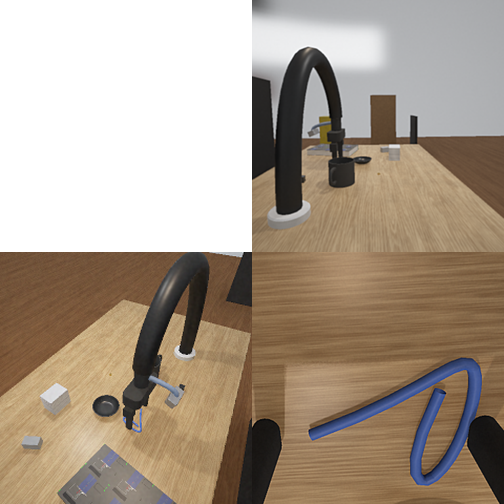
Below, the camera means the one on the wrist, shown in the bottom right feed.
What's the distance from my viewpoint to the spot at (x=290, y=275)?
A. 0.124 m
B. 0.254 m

A.

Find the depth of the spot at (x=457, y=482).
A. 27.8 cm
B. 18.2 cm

B.

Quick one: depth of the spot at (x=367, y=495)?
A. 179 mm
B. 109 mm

A.

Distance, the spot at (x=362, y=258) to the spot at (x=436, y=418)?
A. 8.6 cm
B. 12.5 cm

A.

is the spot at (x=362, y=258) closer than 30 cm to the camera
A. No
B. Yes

B.

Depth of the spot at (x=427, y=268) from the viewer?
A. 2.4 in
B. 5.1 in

B.

